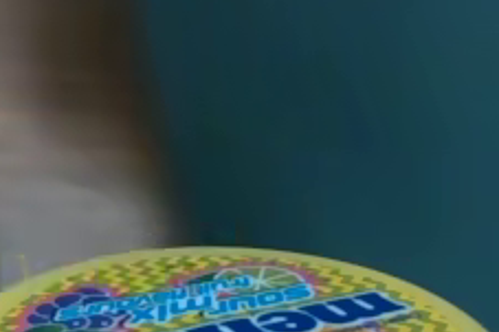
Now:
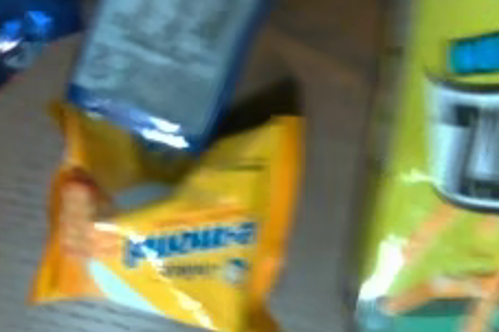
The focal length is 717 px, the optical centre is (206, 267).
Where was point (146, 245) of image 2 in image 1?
out of view
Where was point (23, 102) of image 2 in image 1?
out of view
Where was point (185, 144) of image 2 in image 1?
out of view
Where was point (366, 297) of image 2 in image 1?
out of view
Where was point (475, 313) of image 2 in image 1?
out of view
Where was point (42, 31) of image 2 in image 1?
out of view
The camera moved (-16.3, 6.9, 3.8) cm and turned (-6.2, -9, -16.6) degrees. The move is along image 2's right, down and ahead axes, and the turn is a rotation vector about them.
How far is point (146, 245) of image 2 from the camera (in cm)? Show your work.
In image 1: out of view, so can't triangulate
Depth ≈ 18.5 cm
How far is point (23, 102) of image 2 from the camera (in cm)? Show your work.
In image 1: out of view, so can't triangulate
Depth ≈ 20.9 cm
